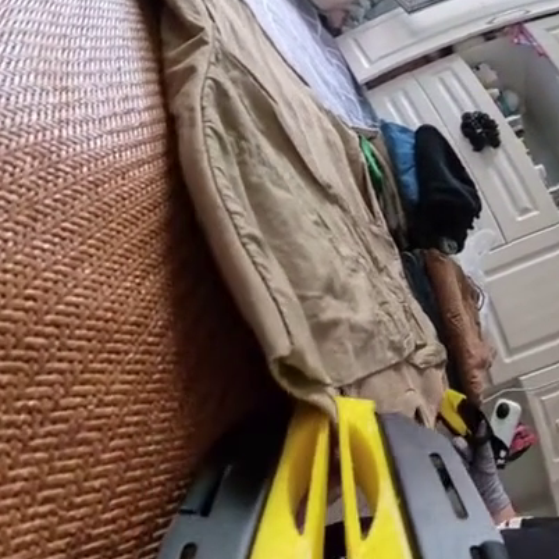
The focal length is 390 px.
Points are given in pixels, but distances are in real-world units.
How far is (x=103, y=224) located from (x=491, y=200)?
9.681ft

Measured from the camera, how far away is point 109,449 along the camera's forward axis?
17.0 cm

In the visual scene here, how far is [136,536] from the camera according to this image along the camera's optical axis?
0.522 ft

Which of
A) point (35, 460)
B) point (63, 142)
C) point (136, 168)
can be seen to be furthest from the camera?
point (136, 168)

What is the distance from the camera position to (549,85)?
284.6cm

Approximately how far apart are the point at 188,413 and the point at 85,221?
12.9 cm

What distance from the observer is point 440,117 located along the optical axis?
2.983 meters

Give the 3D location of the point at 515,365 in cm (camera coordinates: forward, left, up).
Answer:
(231.2, -160.2, -50.7)

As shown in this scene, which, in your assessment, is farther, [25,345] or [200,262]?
[200,262]

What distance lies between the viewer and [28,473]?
0.133 metres

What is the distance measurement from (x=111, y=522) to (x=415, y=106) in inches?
140.16

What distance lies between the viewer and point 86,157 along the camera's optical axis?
0.244 m

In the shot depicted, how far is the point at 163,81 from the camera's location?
0.411 metres

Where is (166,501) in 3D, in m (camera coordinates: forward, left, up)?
(0.181, 0.064, -0.112)

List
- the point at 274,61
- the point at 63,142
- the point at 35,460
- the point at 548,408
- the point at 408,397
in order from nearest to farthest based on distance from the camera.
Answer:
the point at 35,460 → the point at 63,142 → the point at 408,397 → the point at 274,61 → the point at 548,408

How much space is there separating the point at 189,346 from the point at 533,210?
294.9 centimetres

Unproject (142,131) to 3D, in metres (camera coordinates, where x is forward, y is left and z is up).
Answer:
(0.322, 0.115, 0.129)

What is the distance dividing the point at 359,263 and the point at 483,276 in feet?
7.240

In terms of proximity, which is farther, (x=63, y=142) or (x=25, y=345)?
(x=63, y=142)

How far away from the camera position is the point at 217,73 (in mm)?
420

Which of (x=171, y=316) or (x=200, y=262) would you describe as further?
(x=200, y=262)

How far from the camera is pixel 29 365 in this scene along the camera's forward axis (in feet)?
0.510

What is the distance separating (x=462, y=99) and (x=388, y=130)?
1872 mm
